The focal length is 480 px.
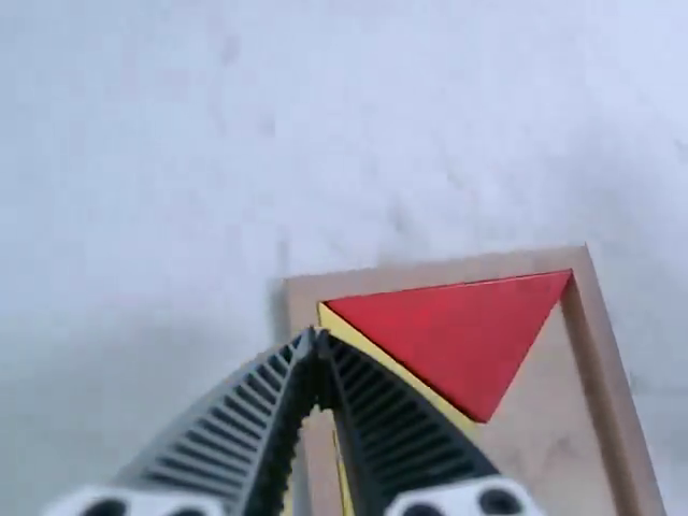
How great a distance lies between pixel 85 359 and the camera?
151mm

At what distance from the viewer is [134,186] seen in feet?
0.555

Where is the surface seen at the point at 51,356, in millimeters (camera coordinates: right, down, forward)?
(-90, 30, 150)

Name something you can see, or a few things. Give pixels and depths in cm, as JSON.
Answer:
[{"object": "red triangle", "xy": [458, 328], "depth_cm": 16.4}]

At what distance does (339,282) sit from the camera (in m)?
0.162

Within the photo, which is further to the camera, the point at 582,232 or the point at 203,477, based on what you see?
the point at 582,232

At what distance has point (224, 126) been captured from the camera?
18.1 centimetres

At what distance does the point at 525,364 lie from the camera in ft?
0.558

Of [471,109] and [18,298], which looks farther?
[471,109]

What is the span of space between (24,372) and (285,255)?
0.087 meters

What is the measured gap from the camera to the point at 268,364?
0.352 feet

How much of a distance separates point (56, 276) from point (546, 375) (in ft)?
0.549

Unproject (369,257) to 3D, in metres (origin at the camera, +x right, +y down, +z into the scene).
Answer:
(0.009, -0.001, 0.175)

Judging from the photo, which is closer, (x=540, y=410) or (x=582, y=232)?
(x=540, y=410)

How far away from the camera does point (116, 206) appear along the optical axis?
166 millimetres

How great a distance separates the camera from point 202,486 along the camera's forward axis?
78 mm

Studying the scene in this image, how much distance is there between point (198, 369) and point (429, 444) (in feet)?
0.301

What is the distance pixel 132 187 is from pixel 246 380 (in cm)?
9.9
